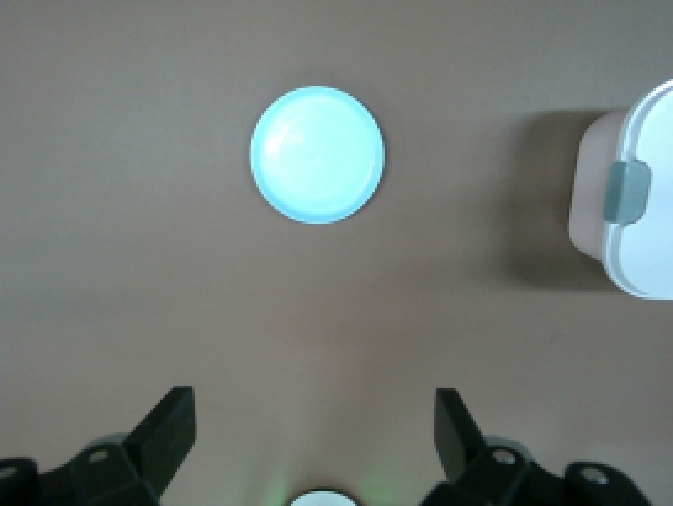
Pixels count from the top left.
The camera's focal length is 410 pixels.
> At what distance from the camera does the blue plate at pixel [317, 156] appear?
57.7 cm
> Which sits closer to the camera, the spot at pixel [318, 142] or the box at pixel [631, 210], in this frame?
The box at pixel [631, 210]
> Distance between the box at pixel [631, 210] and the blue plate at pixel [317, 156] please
38.5 cm
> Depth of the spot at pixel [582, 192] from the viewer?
53.2 cm
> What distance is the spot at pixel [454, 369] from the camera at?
64.7 cm
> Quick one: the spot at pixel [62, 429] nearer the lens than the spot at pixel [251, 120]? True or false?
False
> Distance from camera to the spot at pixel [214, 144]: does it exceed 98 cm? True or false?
False
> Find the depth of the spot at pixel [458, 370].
64.7 cm
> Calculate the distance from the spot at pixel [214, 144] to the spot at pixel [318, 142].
14.9 cm
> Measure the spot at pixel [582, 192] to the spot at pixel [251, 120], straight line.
46.1 cm
